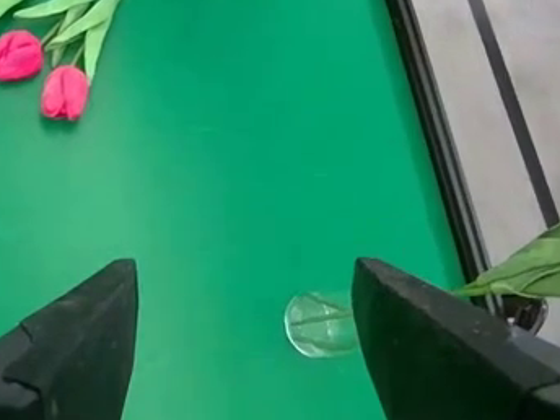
Operator: Work out how far pixel (420,80) is from the camera's viewpoint. In centimetres, please. Leave out the unit.
Robot: 59.6
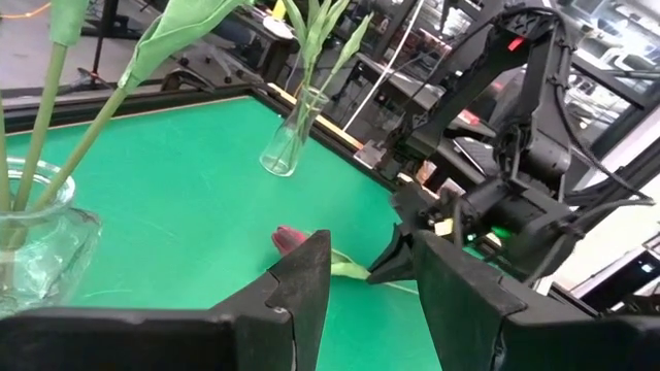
Operator: Work out how far pixel (173,82) is from the camera's viewpoint. In centimetres, please. Leave out the unit.
Robot: 58.2
